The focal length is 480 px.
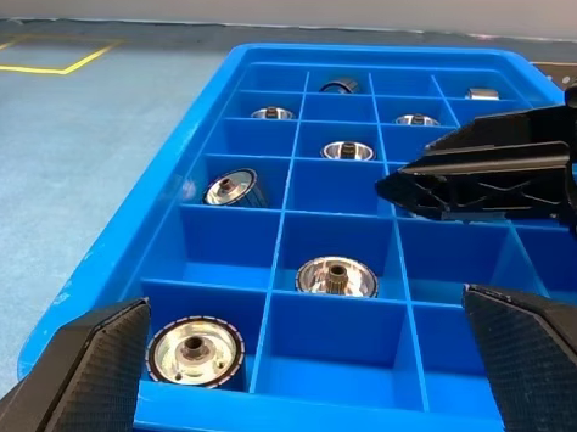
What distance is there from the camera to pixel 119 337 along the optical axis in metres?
0.083

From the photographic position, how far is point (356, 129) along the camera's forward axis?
302mm

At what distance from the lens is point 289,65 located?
15.27 inches

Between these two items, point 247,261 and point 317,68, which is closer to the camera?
point 247,261

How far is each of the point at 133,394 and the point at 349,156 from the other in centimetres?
22.6

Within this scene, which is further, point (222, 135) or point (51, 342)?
point (222, 135)

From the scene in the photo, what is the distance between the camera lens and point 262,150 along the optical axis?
31.1 centimetres

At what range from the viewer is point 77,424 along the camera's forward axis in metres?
0.065

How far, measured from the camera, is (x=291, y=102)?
1.133 ft

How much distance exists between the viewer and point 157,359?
6.66 inches

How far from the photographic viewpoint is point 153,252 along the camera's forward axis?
0.202 metres

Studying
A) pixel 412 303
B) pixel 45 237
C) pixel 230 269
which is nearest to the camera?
pixel 412 303

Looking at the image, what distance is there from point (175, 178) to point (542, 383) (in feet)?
0.608

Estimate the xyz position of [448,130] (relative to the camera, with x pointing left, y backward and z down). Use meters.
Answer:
(-0.097, -0.300, -0.052)

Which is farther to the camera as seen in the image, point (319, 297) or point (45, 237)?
point (45, 237)

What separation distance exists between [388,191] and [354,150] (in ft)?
0.247

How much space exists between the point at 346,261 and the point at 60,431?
0.175 metres

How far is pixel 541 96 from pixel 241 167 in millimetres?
196

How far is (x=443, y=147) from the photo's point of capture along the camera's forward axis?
21.2 cm

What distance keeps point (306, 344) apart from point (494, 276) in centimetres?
9.8

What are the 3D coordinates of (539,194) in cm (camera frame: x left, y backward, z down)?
(-9.0, -17.7, -0.8)

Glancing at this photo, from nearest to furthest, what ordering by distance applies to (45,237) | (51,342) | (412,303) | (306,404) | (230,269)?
(51,342)
(306,404)
(412,303)
(230,269)
(45,237)

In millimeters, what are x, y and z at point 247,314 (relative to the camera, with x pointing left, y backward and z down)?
(17, -193, 40)
